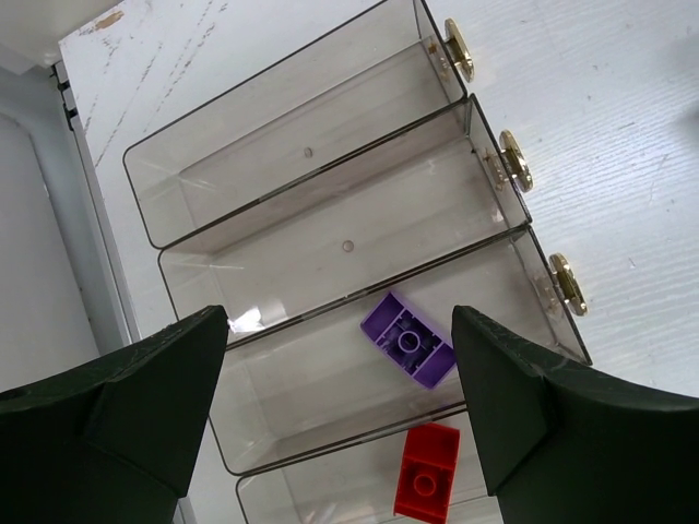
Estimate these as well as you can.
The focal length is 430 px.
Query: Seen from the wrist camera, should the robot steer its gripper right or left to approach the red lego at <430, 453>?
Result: Right
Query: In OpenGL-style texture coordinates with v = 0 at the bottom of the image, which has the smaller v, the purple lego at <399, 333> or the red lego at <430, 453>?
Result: The red lego
